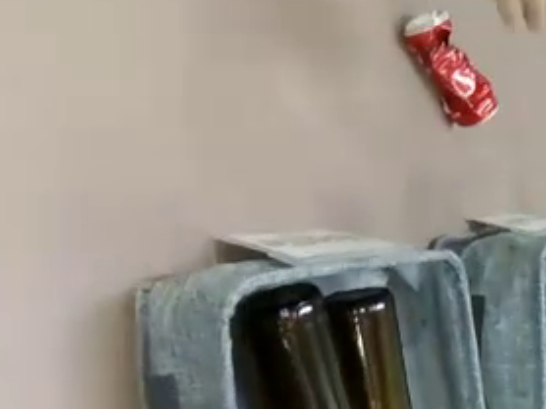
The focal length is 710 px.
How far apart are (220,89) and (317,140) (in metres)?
0.106

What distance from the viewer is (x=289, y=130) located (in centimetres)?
55.5

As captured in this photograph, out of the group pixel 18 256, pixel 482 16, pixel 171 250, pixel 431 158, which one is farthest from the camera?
pixel 482 16

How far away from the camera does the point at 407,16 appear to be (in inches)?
28.00

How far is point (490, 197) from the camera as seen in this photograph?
30.74 inches

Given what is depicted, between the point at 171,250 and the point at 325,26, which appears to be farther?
the point at 325,26

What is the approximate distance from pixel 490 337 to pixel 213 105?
32.4 centimetres

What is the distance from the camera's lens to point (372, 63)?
0.652m

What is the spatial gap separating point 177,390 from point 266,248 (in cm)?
11.2

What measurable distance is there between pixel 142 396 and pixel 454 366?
282 millimetres

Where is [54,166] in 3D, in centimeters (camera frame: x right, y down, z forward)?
(-12.8, -2.4, 40.3)

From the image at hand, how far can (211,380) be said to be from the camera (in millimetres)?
373

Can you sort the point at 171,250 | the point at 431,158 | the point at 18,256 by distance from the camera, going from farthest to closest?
the point at 431,158 → the point at 171,250 → the point at 18,256

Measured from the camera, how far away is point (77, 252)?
406 mm

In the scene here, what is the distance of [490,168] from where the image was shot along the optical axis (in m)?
0.797

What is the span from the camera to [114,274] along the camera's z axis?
421 millimetres

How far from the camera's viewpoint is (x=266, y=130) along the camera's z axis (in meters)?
0.536

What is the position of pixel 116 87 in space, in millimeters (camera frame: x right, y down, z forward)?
(-100, -75, 444)

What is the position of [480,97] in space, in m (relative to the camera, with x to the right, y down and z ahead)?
(0.212, -0.115, 0.719)

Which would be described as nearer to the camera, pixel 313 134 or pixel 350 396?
pixel 350 396

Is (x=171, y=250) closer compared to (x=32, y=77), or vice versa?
(x=32, y=77)

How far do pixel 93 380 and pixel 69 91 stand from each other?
0.169m

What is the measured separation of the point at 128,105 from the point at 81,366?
0.164 meters
